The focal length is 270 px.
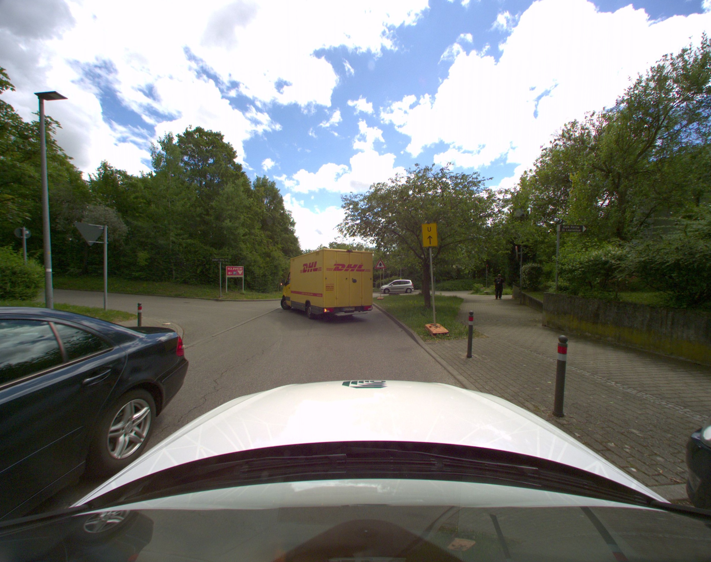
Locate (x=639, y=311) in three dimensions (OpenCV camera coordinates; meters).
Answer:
(5.63, 0.63, 5.37)

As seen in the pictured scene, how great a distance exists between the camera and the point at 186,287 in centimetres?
1957

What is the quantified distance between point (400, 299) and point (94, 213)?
20.1 metres

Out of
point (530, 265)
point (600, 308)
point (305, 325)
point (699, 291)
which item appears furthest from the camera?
point (530, 265)

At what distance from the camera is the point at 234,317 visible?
434 inches

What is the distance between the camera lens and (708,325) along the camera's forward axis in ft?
14.3

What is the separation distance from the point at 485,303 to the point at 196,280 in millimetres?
20483

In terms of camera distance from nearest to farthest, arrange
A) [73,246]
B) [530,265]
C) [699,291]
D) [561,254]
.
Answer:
[699,291], [561,254], [530,265], [73,246]

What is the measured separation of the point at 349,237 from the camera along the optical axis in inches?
557

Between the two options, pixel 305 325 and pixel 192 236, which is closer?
pixel 305 325

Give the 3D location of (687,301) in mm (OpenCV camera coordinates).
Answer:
(5962, 402, 4849)

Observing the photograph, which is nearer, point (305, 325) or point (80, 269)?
point (305, 325)

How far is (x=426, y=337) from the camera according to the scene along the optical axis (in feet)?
22.3

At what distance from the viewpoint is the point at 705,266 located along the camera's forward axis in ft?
13.8

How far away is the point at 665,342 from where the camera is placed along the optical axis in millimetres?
4932

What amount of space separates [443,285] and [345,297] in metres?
25.1

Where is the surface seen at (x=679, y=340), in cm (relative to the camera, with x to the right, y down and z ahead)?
(565, 107, 472)

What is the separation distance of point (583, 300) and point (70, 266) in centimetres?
2892

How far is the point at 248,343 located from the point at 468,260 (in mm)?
15852

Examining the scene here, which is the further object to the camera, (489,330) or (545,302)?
(545,302)

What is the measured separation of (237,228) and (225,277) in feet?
13.5

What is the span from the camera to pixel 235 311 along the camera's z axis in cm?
1312

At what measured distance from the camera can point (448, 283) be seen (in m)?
32.4
